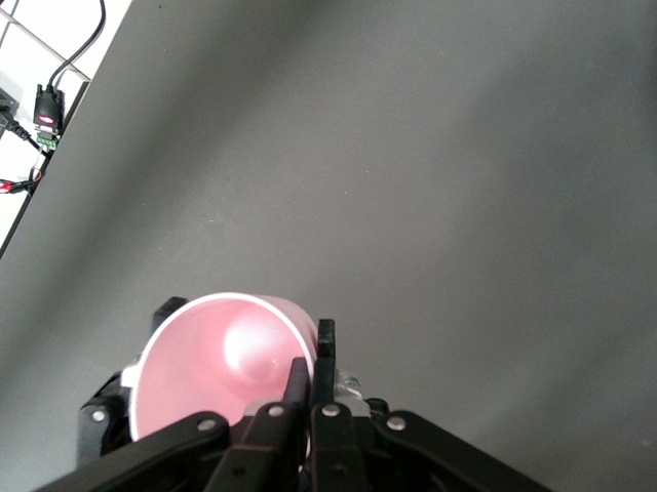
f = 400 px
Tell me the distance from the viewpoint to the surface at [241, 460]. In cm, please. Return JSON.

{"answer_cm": 8.9}

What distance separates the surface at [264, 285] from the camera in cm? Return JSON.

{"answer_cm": 62.4}

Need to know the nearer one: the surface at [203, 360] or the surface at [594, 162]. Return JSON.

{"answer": "surface at [203, 360]"}

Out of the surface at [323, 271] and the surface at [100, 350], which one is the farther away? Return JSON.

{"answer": "surface at [100, 350]"}

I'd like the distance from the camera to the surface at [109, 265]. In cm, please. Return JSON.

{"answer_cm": 64.4}

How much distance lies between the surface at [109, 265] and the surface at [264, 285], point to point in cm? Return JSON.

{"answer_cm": 26.0}

